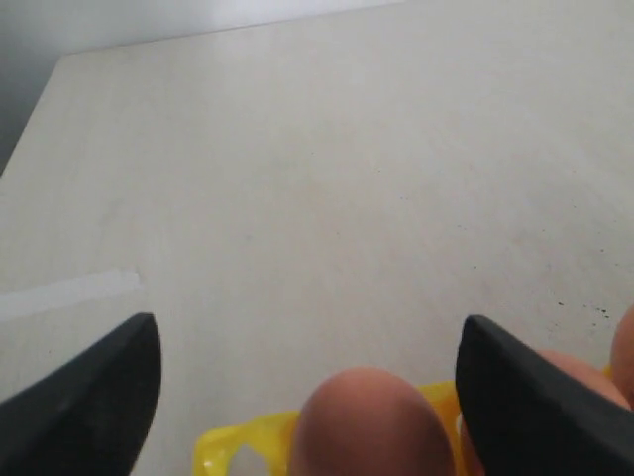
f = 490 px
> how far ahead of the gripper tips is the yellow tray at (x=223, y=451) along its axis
16 mm.
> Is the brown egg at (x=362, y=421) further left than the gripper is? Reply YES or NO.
NO
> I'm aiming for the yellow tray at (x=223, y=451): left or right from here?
Left, I think.
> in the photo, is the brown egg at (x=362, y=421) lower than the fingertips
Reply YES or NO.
YES.
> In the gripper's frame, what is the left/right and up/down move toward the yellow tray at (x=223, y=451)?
It's 28 mm left and 49 mm down in the gripper's frame.
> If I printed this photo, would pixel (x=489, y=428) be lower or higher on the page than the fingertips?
Pixel (x=489, y=428) is lower in the photo.
